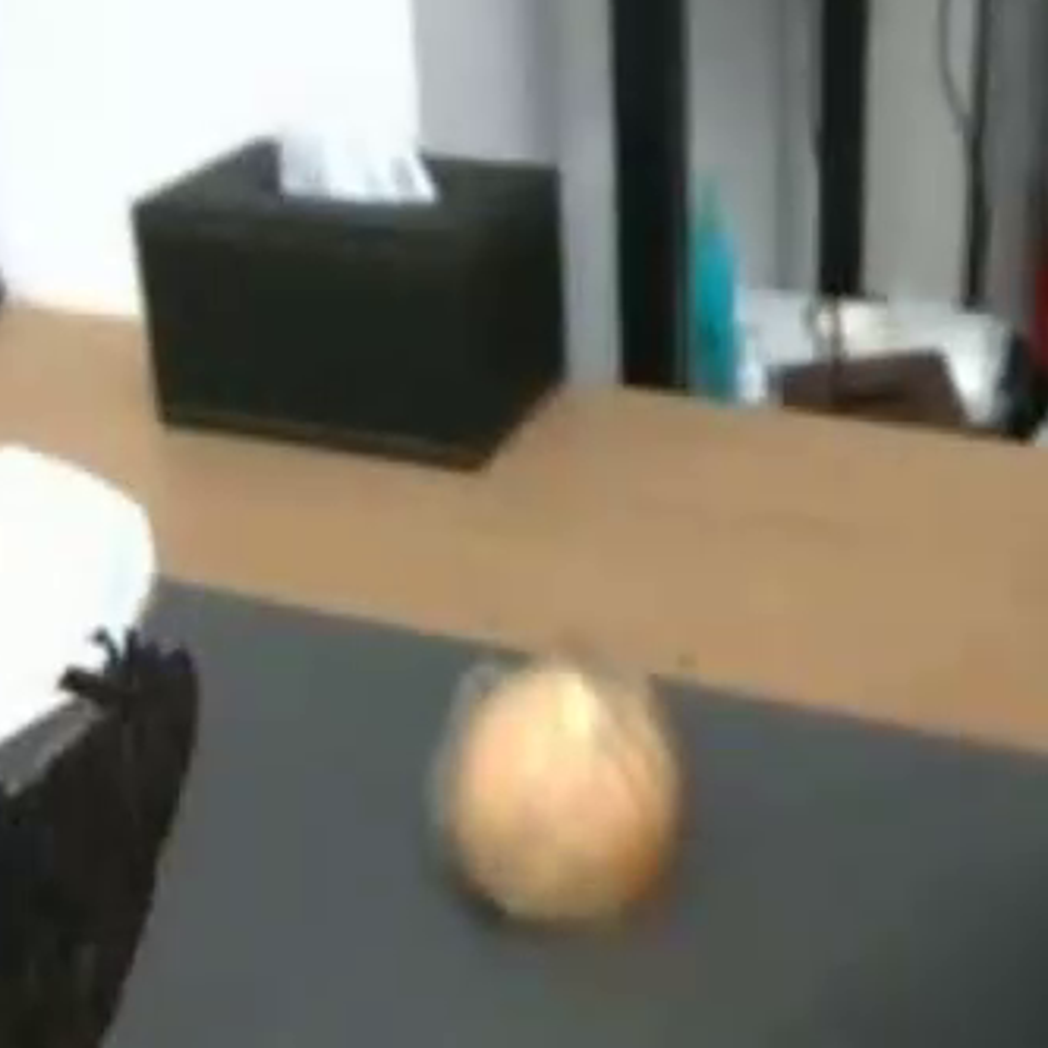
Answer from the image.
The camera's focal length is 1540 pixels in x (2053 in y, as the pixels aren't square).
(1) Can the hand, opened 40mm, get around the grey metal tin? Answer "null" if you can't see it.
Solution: null
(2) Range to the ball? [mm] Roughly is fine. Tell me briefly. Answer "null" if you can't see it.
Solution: Looks like 512mm.
